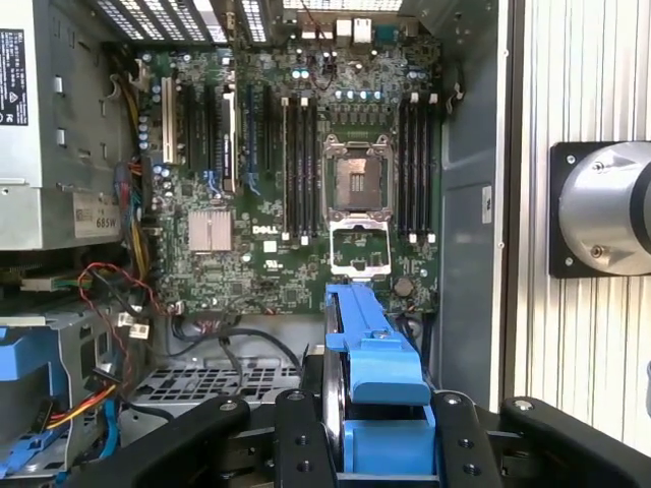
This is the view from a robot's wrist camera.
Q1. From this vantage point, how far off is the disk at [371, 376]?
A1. Approximately 97 millimetres.

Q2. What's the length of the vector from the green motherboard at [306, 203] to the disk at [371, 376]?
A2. I get 350 millimetres.

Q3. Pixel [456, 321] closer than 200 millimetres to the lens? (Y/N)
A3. N

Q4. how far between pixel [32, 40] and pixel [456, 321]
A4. Looks like 419 millimetres.

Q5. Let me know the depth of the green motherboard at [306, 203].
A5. The green motherboard at [306, 203] sits about 436 millimetres away.

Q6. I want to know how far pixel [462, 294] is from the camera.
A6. I'd say 388 millimetres.

